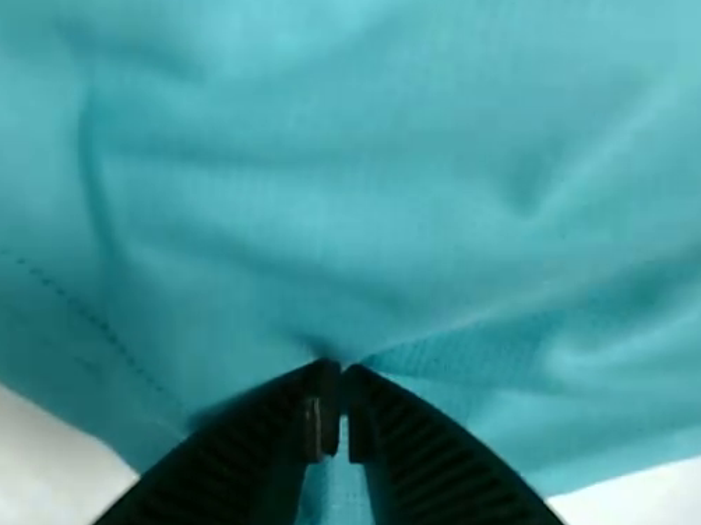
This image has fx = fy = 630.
Operator: What depth would a depth sensor at the camera report for the spot at (489, 335), in centimetres? Don't use digits.
Robot: thirteen centimetres
Operator: For this image, determine the depth of the spot at (669, 245). Report lengths in centimetres. Don't use digits.
Robot: twelve centimetres
Operator: Camera-to-spot at (397, 143) range, in centimetres? Don't use digits.
Robot: ten centimetres
Operator: Tell me the distance from the camera to the spot at (524, 222). Report lengths in centimetres. Don't use digits.
Robot: eleven centimetres
Operator: how far away is the spot at (347, 171) from the camera in this shot
Report lengths in centimetres. Don't use digits.
Robot: eleven centimetres
Operator: For this image, determine the depth of the spot at (64, 265). Report lengths in centimetres. Don't use digits.
Robot: eleven centimetres
Operator: How far off is the spot at (182, 353) from whoever took this picture, in centimetres? Don't use digits.
Robot: twelve centimetres
Operator: Estimate how far the spot at (397, 143) lies from the spot at (524, 222) in the physical scene. Report lengths in centimetres. Don't use digits.
Robot: three centimetres
